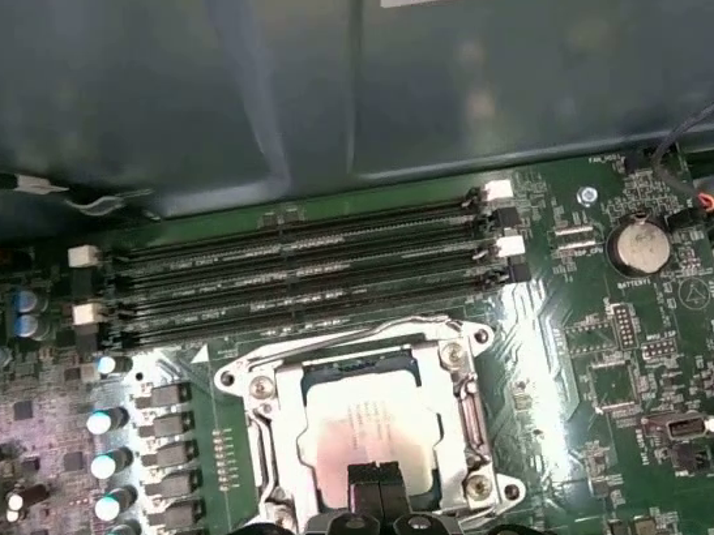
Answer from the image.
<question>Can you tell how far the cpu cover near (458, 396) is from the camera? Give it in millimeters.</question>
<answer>From the viewpoint of this photo, the cpu cover near (458, 396) is 183 millimeters away.</answer>
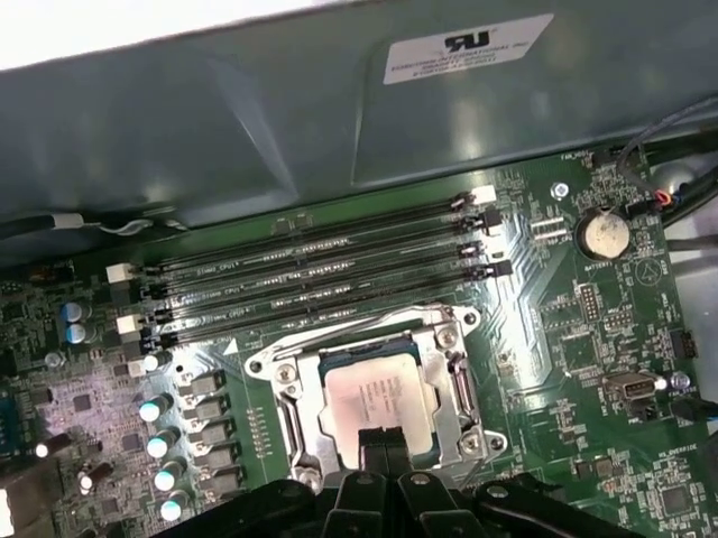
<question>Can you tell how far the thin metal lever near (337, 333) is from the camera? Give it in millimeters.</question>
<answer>From the viewpoint of this photo, the thin metal lever near (337, 333) is 187 millimeters away.</answer>
